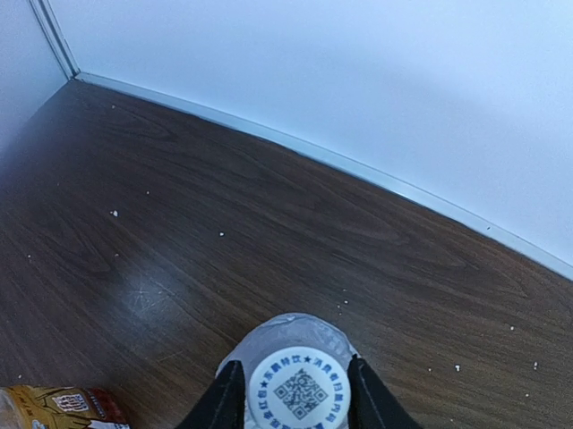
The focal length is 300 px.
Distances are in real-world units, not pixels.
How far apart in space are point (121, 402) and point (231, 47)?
393 mm

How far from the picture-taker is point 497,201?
0.974ft

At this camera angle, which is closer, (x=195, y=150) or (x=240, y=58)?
(x=240, y=58)

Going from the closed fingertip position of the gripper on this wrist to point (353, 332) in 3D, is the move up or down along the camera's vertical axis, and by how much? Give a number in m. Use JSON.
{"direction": "down", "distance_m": 0.057}

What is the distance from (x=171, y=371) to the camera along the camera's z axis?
240mm

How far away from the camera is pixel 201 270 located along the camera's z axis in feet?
0.954

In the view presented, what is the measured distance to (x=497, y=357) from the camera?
24.5 centimetres

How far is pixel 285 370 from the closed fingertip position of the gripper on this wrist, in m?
0.024

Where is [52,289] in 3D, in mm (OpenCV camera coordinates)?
(-277, 88, 269)

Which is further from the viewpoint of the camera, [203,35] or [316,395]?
[203,35]

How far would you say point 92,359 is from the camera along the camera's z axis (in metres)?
0.237

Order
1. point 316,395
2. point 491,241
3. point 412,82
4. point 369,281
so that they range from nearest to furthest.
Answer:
point 316,395 → point 412,82 → point 369,281 → point 491,241

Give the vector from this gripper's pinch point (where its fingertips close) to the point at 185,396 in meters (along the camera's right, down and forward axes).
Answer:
(-0.097, 0.112, 0.137)

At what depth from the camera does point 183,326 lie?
26.2 centimetres

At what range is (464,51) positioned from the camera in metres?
0.197

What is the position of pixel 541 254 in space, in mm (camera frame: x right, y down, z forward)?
(331, 55, 305)

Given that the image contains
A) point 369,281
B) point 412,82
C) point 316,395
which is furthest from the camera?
point 369,281

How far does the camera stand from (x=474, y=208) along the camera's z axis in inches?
12.73

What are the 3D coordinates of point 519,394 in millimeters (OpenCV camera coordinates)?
(247, 197, 222)

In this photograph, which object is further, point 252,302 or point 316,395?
point 252,302

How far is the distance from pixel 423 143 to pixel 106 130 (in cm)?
43.2

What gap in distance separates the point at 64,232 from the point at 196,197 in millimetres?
181

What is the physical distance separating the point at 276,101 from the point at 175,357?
0.300m

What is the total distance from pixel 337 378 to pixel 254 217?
0.257 m

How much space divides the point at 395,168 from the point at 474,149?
100 millimetres

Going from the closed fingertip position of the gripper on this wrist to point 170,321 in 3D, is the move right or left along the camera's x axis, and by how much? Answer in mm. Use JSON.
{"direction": "left", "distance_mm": 118}

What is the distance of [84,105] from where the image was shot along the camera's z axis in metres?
0.422
